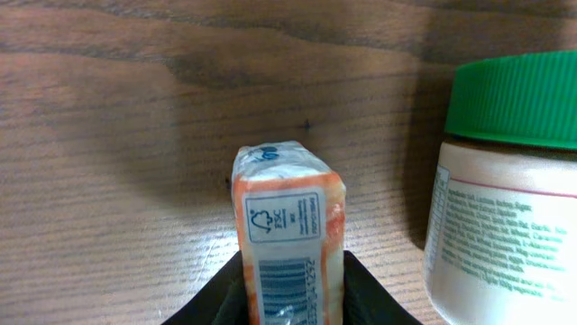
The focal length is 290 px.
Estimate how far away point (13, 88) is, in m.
0.10
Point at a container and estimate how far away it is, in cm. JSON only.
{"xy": [499, 272], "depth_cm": 7.7}
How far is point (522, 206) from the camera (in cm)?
7.3
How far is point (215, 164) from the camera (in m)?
0.11
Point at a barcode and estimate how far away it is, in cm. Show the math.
Location: (287, 274)
Opposite edges: (261, 294), (316, 290)
Size in the image = √((316 - 261)² + (294 - 290)²) = 55 px
True size ≈ 1.3 cm
Depth = focal length × true size / size in the image = 290 × 1.3 / 55 = 6.9 cm
